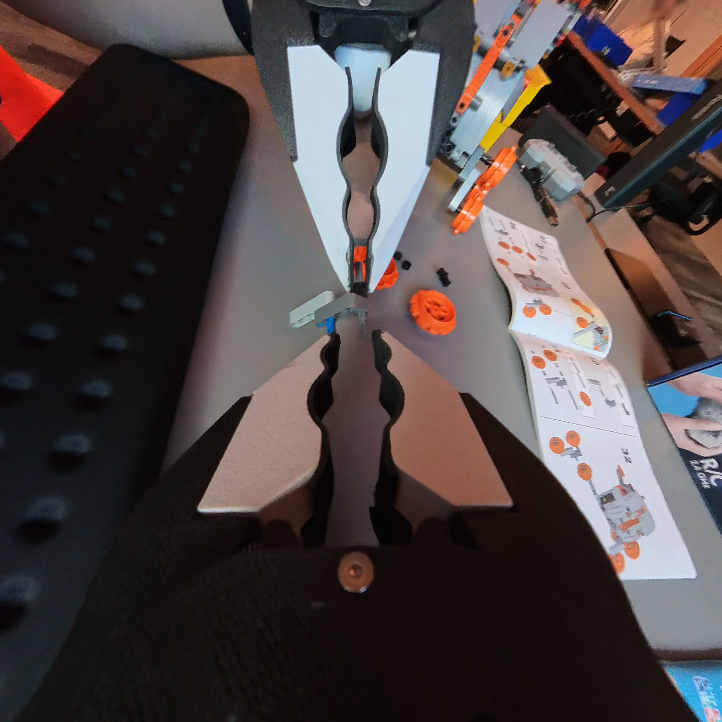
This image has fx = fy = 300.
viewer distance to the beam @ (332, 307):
6.2in
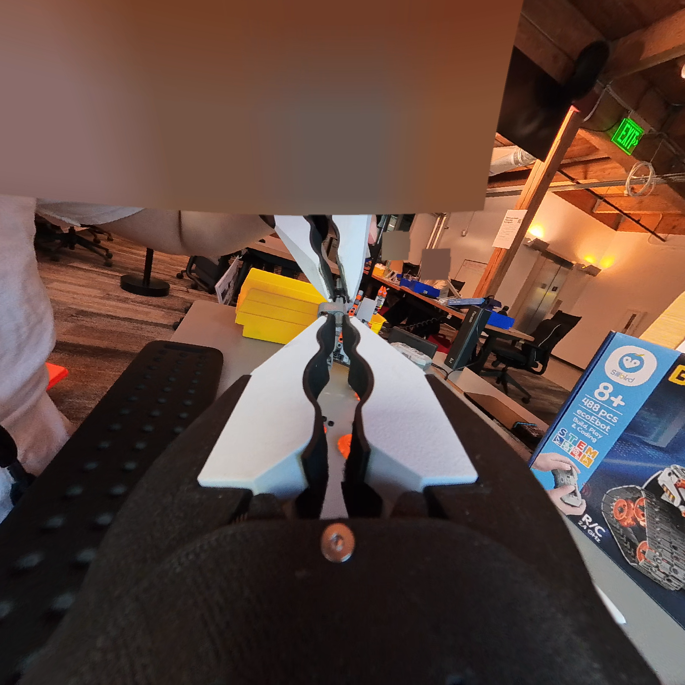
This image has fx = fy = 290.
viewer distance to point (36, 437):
9.1in
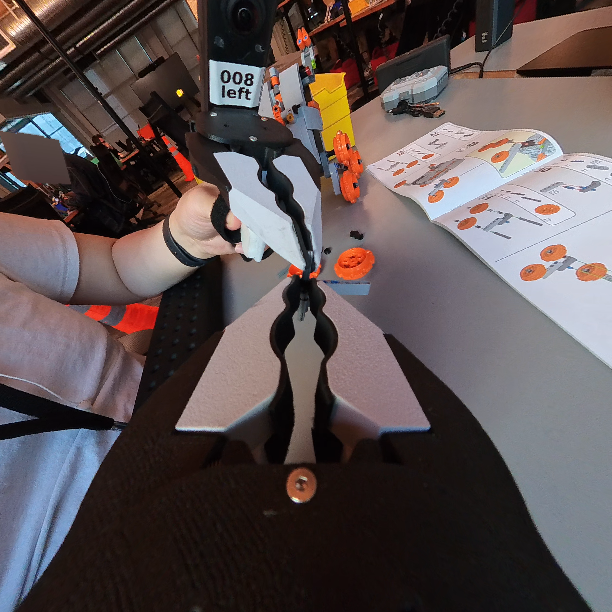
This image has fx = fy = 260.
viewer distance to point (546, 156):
9.3in
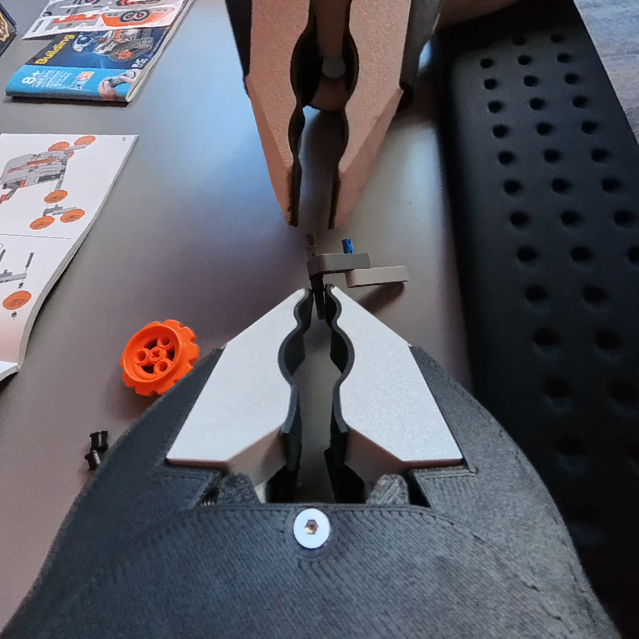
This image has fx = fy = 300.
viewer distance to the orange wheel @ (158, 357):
6.1in
